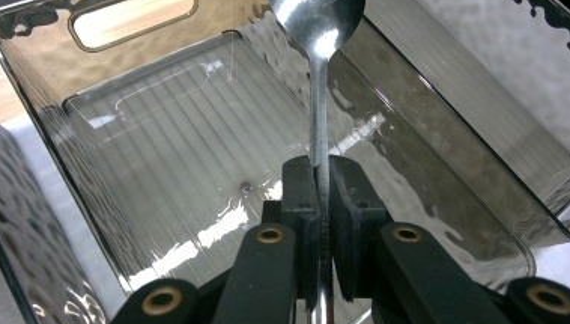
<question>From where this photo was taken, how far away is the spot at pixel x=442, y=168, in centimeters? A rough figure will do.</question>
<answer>17 centimeters.</answer>
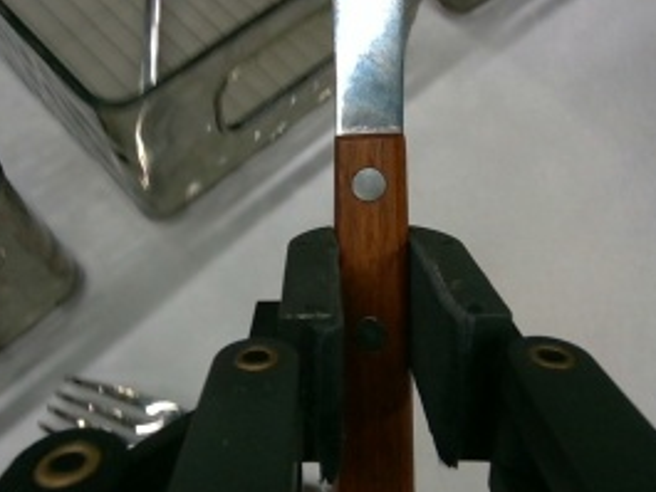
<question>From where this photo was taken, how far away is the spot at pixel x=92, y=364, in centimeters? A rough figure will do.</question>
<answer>19 centimeters.</answer>
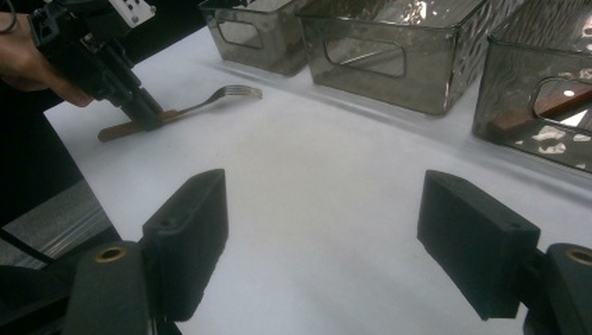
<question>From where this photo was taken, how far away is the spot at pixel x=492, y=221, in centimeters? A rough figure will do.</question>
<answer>7 centimeters.</answer>
